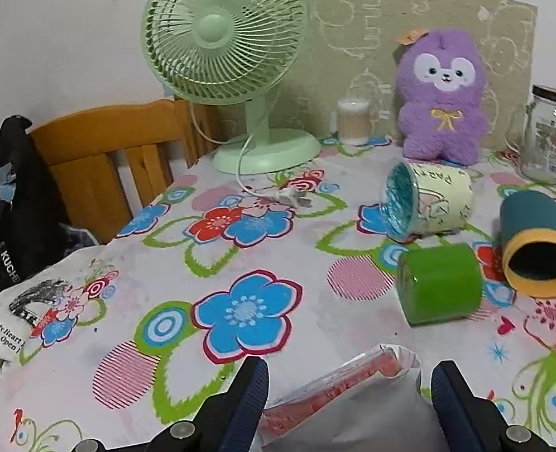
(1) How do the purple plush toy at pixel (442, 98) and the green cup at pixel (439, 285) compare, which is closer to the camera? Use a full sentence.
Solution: From the camera's viewpoint, the closer of the purple plush toy at pixel (442, 98) and the green cup at pixel (439, 285) is the green cup.
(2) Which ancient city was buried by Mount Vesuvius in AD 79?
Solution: Pompeii was buried when Mount Vesuvius erupted in AD 79.
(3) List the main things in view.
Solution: Fan, plush toy, cup-like items, flowered tablecloth, wooden chair, gripper, white object
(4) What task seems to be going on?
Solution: Gripping a white object at the table
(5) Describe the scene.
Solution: A table with a colourful flowered cloth holds a pale green fan, a purple plush toy and several cup-like items, some lying on their sides. A wooden chair stands on the left with something dark beside it. In the foreground, a dark gripper is around a crumpled-looking white object.
